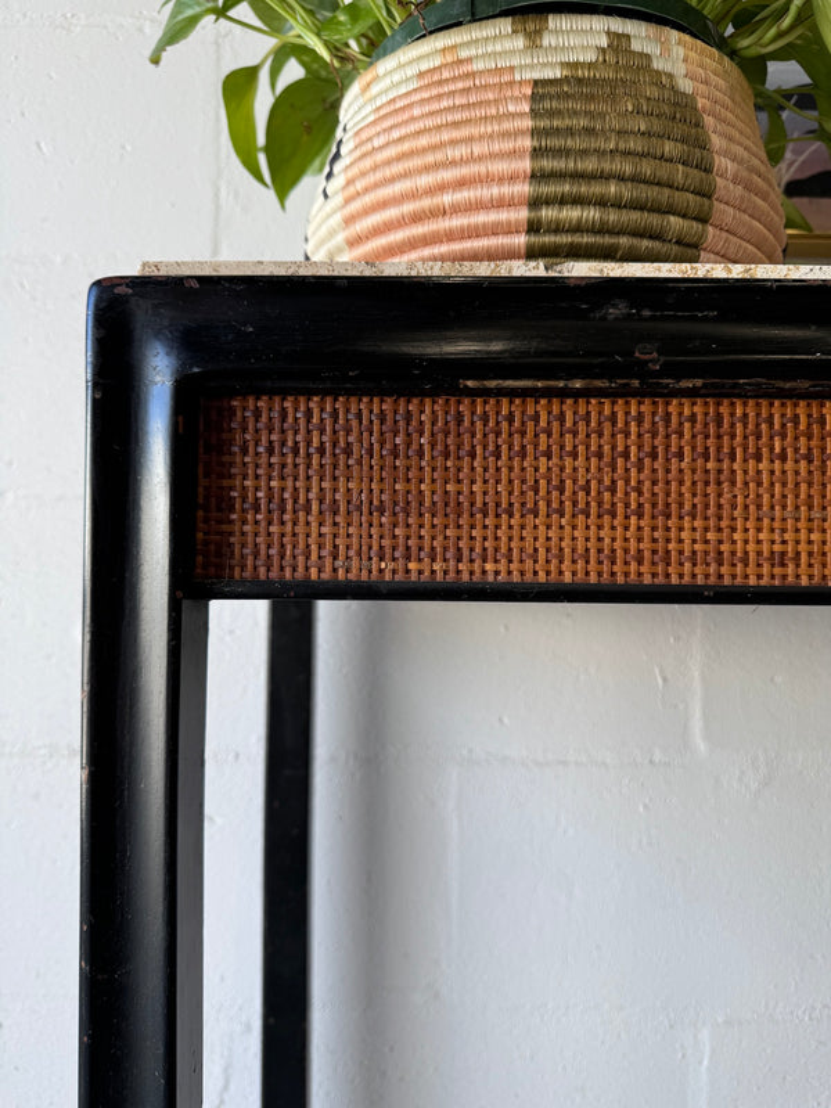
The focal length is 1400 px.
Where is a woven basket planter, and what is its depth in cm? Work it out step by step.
Location: (549, 150)
Endpoints: (333, 154), (761, 146)
Size in the image = √((761 - 333)² + (154 - 146)²) = 428 px
Actual size ≈ 19.9 cm
Distance from the camera = focal length · actual size / size in the image = 1400 · 19.9 / 428 = 65.1 cm
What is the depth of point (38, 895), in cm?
108.6
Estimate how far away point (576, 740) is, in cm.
107.0
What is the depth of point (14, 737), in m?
1.088
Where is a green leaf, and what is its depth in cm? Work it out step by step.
Location: (301, 130)
Endpoints: (277, 198), (319, 78)
Size in the image = √((319 - 277)² + (198 - 78)²) = 127 px
Actual size ≈ 7.6 cm
Distance from the camera = focal length · actual size / size in the image = 1400 · 7.6 / 127 = 83.8 cm
